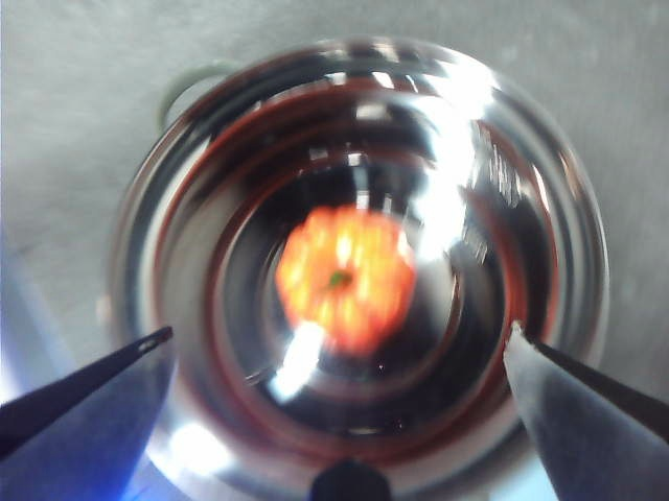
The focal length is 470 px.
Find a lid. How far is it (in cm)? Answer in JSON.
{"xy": [402, 133], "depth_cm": 27.7}
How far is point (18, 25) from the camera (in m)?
0.477
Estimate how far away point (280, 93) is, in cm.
26.0
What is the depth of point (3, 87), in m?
0.450
